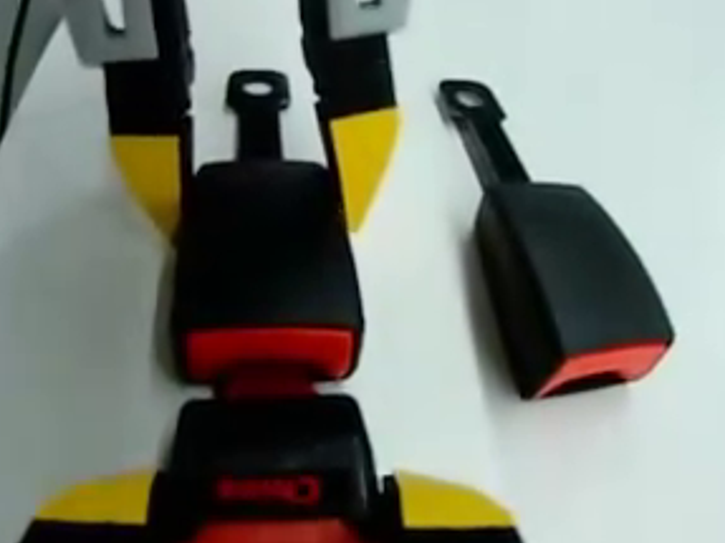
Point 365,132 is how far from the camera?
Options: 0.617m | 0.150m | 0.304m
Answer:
0.150m
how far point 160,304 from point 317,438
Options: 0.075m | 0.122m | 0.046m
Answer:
0.075m
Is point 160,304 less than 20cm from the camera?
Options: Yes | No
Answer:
Yes
